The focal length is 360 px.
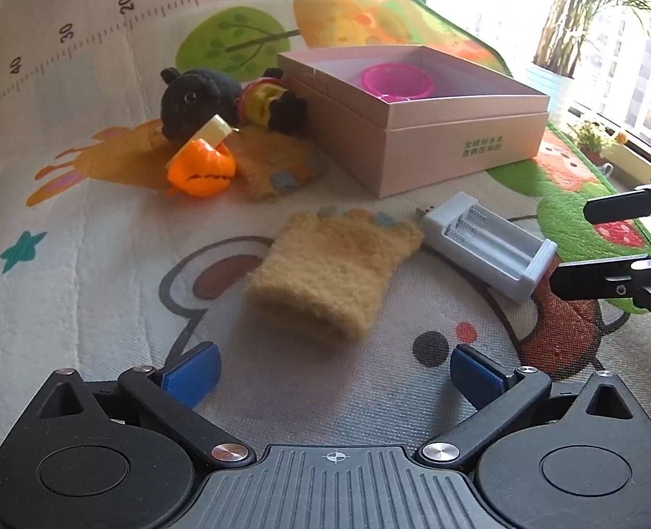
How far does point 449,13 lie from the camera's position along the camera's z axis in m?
2.127

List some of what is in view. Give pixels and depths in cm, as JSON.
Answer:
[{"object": "black plush", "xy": [200, 99], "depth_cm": 26.3}, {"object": "orange toy", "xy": [202, 171], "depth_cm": 21.5}, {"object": "yellow mitten", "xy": [334, 276], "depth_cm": 16.0}]

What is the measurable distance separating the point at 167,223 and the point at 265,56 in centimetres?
33.8

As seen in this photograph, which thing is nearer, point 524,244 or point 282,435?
point 282,435

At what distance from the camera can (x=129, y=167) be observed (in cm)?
27.9

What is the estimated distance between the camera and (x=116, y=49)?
37.2cm

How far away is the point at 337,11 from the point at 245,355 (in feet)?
1.757

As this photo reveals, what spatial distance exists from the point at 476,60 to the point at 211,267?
540mm

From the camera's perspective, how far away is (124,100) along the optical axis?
1.287ft

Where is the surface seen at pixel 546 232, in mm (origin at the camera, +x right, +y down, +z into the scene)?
(157, -22, 221)

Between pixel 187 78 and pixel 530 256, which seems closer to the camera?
pixel 530 256

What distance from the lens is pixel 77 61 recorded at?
0.355 meters

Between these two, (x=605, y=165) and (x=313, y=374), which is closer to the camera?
(x=313, y=374)

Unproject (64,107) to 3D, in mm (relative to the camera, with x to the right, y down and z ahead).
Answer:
(-366, -216, 366)

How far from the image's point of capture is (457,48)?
1.604 ft

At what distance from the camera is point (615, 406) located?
0.064 m

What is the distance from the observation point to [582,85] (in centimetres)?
140.5

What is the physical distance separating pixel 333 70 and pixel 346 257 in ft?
0.903
